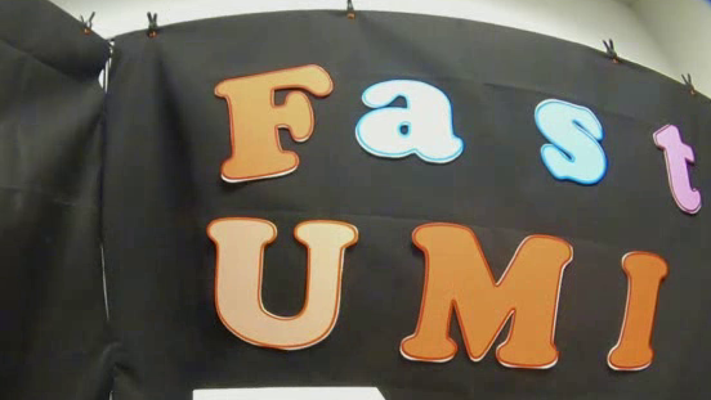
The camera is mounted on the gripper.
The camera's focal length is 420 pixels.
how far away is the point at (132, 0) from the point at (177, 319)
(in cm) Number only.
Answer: 119.7
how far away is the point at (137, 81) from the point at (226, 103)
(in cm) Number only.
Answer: 29.9
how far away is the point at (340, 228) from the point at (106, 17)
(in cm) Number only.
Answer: 111.3
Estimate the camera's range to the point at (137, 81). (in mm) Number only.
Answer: 1019
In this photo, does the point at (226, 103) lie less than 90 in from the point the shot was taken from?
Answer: Yes.
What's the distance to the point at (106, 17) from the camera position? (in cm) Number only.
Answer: 109.0
